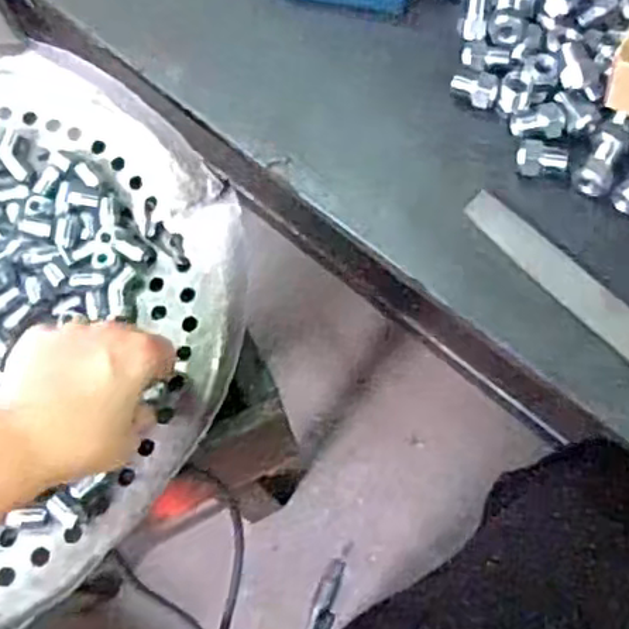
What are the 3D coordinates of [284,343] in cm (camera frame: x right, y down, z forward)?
(-3.6, 3.4, 109.4)

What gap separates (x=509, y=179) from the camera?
19.02 inches

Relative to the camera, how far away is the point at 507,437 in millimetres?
1026

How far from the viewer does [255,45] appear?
554 millimetres

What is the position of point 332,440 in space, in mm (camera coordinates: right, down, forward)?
(25, 154, 1071)

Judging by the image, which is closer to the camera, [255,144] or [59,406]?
[59,406]

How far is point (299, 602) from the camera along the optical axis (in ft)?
3.245

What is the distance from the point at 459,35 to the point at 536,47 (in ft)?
0.166

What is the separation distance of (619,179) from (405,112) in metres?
0.140

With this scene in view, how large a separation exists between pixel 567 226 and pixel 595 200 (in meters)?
0.022

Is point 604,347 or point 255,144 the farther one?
point 255,144

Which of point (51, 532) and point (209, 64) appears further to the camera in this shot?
point (209, 64)

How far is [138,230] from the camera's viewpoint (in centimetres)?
55.8

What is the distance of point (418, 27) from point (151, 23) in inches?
7.38

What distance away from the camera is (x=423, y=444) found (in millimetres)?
1050

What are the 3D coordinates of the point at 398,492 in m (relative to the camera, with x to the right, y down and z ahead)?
(0.105, 0.212, 1.034)

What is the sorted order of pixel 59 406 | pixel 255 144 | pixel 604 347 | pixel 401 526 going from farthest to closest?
pixel 401 526, pixel 255 144, pixel 604 347, pixel 59 406

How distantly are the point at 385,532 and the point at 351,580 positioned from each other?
0.065 m

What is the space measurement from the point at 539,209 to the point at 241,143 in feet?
0.632

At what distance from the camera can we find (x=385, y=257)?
497 millimetres

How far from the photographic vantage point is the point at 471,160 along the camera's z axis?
494 millimetres

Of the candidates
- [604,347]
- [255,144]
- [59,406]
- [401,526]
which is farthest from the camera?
[401,526]

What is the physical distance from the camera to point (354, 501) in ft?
3.400
